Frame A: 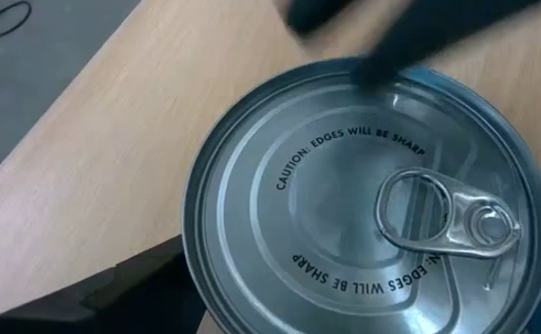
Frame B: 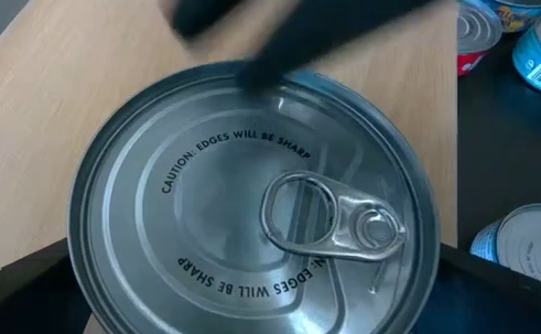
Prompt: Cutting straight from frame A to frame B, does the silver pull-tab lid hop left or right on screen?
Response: left

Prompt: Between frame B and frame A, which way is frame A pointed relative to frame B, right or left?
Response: left

